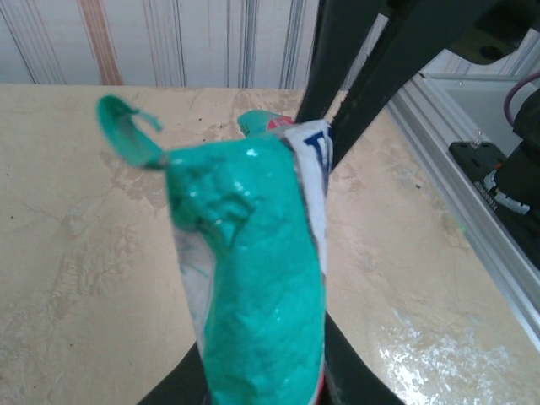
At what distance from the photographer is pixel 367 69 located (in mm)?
82

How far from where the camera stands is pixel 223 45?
0.525 metres

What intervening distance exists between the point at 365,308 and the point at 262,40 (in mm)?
437

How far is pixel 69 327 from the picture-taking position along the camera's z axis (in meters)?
0.248

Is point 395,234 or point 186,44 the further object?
point 186,44

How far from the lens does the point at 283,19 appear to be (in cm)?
50.8

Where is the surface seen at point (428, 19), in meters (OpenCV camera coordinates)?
(0.036, -0.040, 0.072)

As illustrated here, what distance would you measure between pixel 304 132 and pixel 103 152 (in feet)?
1.248

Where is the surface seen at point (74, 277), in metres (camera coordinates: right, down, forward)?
(-0.162, 0.065, 0.276)

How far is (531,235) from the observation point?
1.143ft

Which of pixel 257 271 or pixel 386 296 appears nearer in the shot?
pixel 257 271

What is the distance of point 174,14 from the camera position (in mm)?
483

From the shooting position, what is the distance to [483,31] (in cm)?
10.4

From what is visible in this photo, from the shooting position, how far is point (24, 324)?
246 millimetres

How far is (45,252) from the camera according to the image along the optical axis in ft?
0.945

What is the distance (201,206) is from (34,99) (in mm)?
510

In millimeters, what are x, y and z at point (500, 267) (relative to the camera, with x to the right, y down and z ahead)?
(235, 68, 327)

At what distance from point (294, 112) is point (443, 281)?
0.963 feet

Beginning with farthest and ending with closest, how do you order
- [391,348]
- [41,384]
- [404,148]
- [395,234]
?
1. [404,148]
2. [395,234]
3. [391,348]
4. [41,384]

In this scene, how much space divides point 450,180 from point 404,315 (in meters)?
0.213

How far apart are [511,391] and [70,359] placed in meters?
0.329

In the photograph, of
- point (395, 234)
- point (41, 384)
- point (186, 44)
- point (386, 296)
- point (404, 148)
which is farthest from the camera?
point (186, 44)

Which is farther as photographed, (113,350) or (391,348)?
(391,348)
